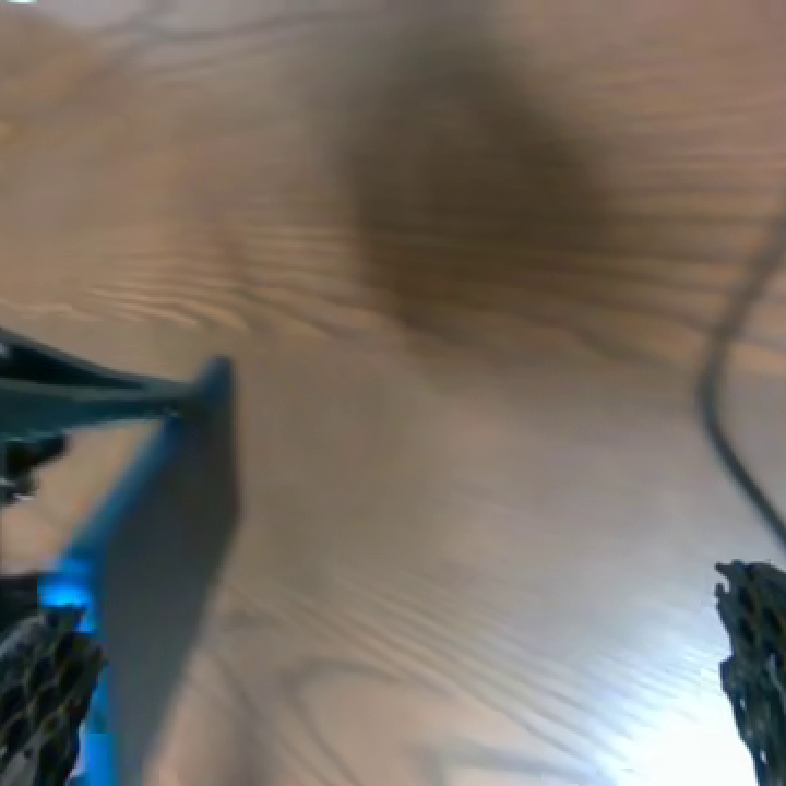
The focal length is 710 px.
the phone near column 158, row 549 distance along gripper axis: 85mm
fingertip-to-phone near column 158, row 549 lateral offset: 61mm to the left
